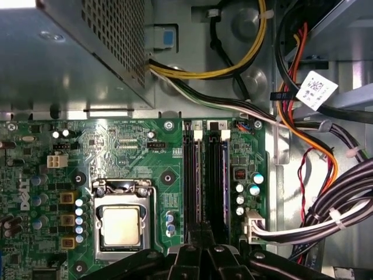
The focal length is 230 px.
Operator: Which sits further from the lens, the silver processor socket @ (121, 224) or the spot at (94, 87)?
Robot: the silver processor socket @ (121, 224)
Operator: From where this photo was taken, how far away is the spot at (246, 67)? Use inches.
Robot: 6.5 inches
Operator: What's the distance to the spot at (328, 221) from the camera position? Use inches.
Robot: 4.9 inches
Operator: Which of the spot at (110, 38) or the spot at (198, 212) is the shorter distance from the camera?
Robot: the spot at (110, 38)
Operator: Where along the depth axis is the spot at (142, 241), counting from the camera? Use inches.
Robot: 7.3 inches
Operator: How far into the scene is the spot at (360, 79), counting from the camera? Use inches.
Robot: 7.5 inches
